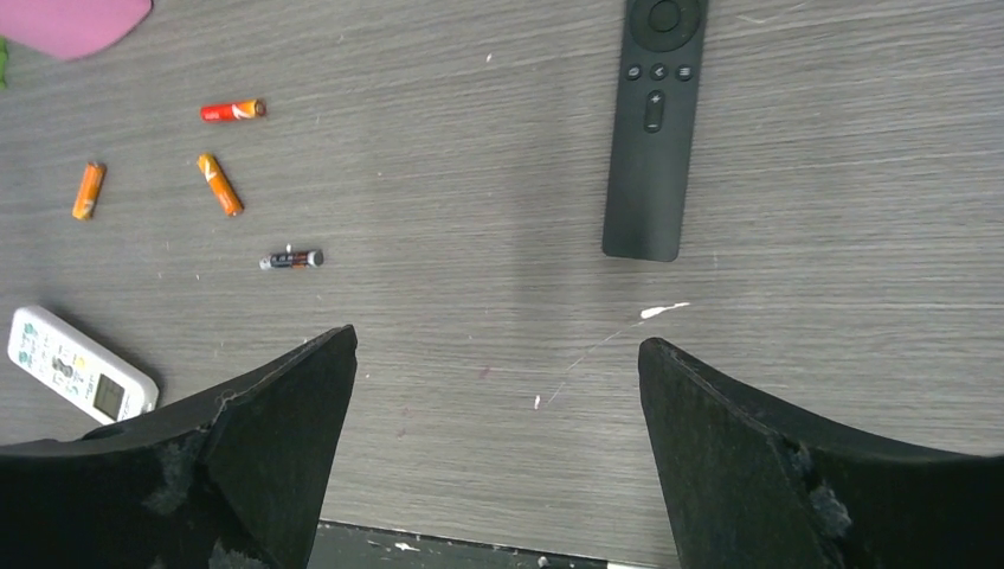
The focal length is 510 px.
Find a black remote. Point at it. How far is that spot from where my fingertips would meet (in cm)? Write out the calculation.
Where the fingertips would meet: pixel (494, 344), depth: about 14.9 cm
Black remote: pixel (670, 80), depth: about 24.5 cm
Forward = object depth - fingertip depth = 24.5 - 14.9 = 9.6 cm
Right of the fingertips: about 8.3 cm
Down from the fingertips: about -11.6 cm
Total distance = sqrt(forward^2 + right^2 + down^2) = sqrt(9.6^2 + 8.3^2 + (-11.6)^2) = 17.2 cm
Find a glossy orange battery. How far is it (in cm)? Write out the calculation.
Position in the image: (218, 183)
Edges: (202, 156), (236, 214)
Apparent size = sqrt((236 - 202)^2 + (214 - 156)^2) = 67 px
Physical size: about 4.4 cm
Depth = focal length * physical size / apparent size = 510 * 4.4 / 67 = 33.5 cm
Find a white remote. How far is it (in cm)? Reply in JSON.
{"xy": [113, 391], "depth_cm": 36.6}
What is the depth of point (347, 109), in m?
0.31
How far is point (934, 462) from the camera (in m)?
0.05
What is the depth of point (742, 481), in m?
0.09
